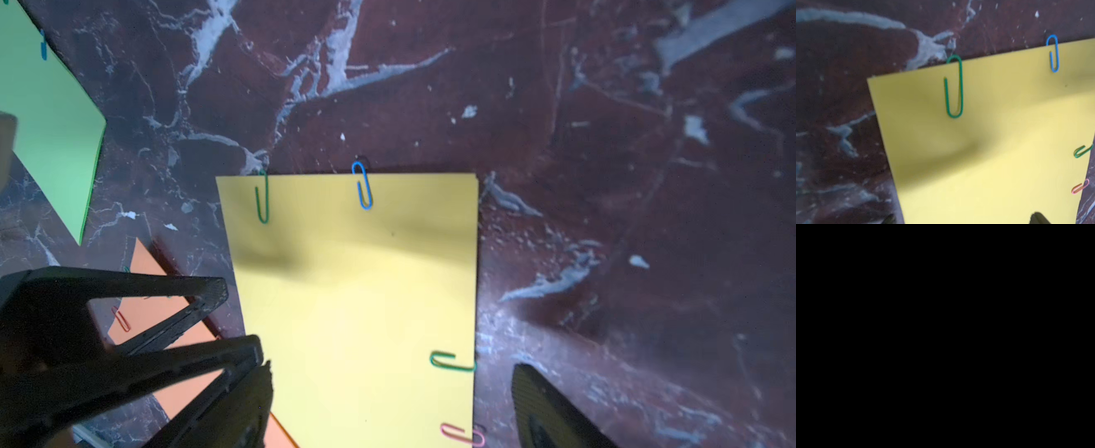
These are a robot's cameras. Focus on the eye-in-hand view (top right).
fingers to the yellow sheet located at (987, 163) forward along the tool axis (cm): 3
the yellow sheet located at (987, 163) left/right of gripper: right
